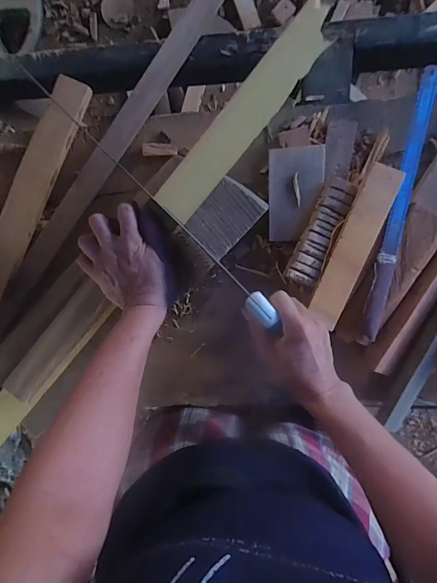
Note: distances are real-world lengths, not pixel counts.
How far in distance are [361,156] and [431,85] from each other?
0.329ft

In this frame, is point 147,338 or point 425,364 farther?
point 425,364

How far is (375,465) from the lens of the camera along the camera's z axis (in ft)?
1.094

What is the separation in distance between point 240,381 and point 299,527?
0.811 ft

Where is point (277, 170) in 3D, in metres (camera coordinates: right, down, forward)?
(0.075, -0.154, 0.465)

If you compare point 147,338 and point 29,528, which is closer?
point 29,528

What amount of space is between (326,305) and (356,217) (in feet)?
0.368

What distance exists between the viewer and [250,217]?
0.419 m

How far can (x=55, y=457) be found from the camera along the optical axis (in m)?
0.262

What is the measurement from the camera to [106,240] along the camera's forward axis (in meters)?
0.387

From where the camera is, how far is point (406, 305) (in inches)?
18.39

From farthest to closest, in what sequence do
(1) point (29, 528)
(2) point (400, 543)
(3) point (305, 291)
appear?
(3) point (305, 291), (2) point (400, 543), (1) point (29, 528)

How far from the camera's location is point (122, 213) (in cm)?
38.0

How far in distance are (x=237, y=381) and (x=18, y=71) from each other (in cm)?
54.9

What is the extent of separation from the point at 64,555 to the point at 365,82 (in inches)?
49.09

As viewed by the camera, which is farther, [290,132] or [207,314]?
[207,314]

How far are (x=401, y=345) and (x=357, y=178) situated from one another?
0.222m

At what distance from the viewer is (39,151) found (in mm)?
485

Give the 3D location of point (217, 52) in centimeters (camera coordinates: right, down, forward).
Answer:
(-0.2, -31.4, 48.0)

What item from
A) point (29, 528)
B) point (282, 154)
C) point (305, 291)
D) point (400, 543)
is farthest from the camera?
point (305, 291)

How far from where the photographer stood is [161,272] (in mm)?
398

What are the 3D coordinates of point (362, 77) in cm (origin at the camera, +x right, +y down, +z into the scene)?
(40.6, -60.5, 105.2)

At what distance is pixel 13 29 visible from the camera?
42.58 inches
